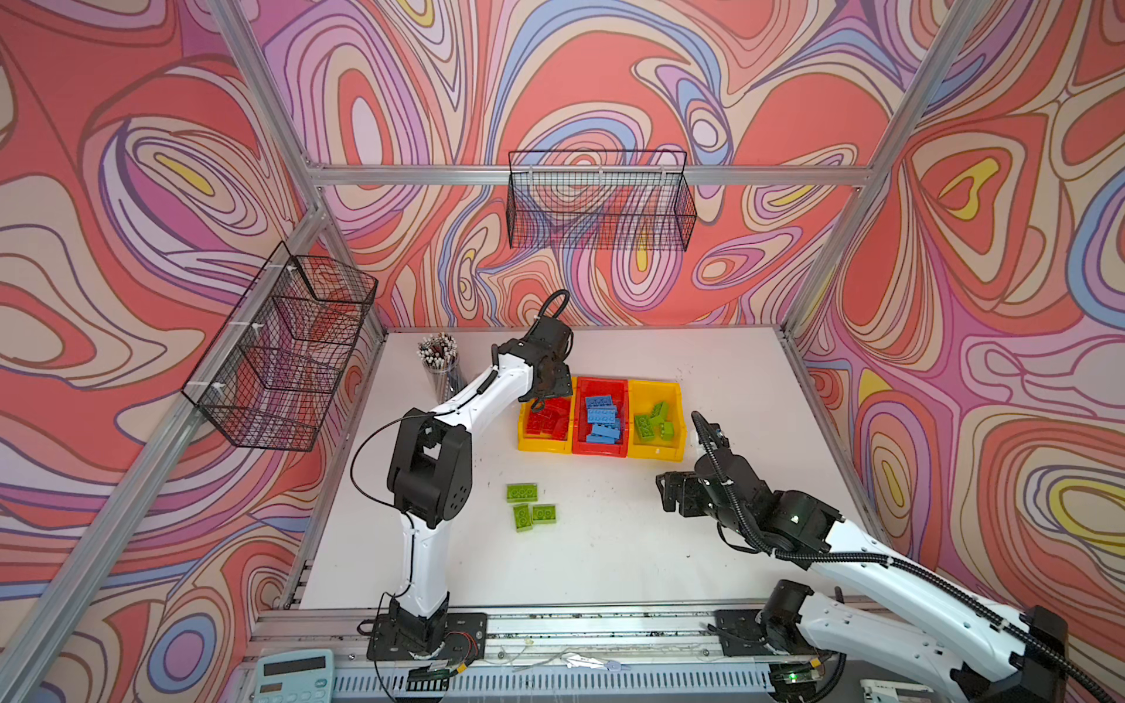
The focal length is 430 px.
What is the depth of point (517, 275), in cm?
115.4
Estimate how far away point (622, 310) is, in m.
1.257
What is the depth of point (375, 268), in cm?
112.7
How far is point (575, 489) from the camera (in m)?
0.928
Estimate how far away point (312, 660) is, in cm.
68.2
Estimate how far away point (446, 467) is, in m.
0.522
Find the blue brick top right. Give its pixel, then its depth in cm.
(601, 402), 105.0 cm
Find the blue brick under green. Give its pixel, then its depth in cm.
(607, 418), 99.8 cm
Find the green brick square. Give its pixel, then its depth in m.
(540, 513), 0.873 m
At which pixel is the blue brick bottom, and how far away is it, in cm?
(604, 432), 97.5 cm
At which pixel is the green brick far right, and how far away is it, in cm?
(645, 423), 101.3 cm
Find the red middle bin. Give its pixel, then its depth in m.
(586, 386), 1.065 m
